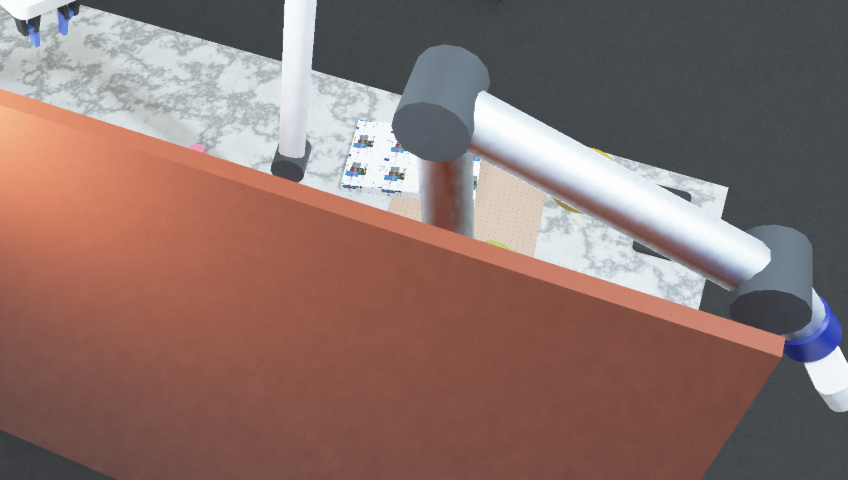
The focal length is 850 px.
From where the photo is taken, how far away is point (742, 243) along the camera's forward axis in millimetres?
810

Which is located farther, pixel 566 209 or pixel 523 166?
pixel 566 209

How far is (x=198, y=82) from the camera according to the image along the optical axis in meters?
1.659

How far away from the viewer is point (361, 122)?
1.567m

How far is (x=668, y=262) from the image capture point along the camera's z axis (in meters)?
1.396

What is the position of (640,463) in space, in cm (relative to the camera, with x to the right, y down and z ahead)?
(23.0, 23.7, 90.4)

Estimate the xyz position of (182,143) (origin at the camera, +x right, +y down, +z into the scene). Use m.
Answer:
(-0.442, -0.177, 1.557)

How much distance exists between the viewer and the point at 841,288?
86.39 inches

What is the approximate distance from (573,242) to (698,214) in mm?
613

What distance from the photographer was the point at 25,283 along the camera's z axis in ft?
3.935

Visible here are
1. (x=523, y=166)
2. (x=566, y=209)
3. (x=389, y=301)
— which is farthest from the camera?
(x=566, y=209)

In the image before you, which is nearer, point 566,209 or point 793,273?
point 793,273

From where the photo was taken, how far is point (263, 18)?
9.388ft

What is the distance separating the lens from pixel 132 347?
4.023 feet

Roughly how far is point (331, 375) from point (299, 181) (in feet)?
1.242

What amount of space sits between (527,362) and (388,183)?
69.3 cm

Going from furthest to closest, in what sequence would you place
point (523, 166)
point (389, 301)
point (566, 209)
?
1. point (566, 209)
2. point (389, 301)
3. point (523, 166)

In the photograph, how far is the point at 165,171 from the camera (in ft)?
2.727

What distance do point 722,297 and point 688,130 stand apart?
0.601m

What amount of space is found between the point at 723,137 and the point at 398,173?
4.620 ft

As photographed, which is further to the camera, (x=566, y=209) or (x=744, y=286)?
(x=566, y=209)

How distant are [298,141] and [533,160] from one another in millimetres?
556

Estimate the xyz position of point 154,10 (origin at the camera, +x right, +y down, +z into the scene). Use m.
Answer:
(-0.914, -0.778, 2.886)
